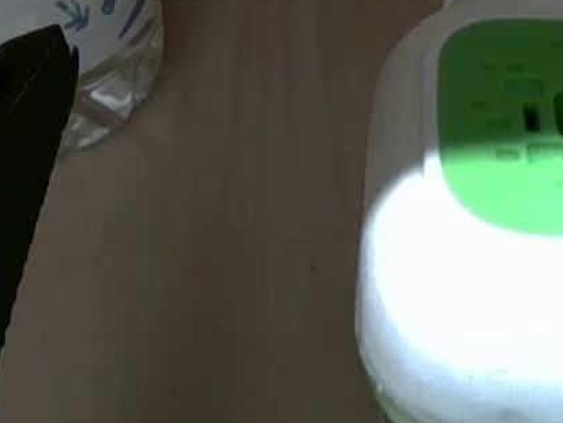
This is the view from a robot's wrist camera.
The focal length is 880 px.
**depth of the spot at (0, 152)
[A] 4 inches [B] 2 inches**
[A] 4 inches

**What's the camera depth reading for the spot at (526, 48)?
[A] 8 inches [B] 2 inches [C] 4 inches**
[C] 4 inches

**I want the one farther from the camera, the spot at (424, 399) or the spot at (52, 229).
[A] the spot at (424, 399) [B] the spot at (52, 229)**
[B] the spot at (52, 229)

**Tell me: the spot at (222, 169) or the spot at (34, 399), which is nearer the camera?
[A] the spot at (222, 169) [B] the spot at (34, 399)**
[B] the spot at (34, 399)

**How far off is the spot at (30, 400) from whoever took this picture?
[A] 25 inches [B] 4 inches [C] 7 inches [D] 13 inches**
[C] 7 inches

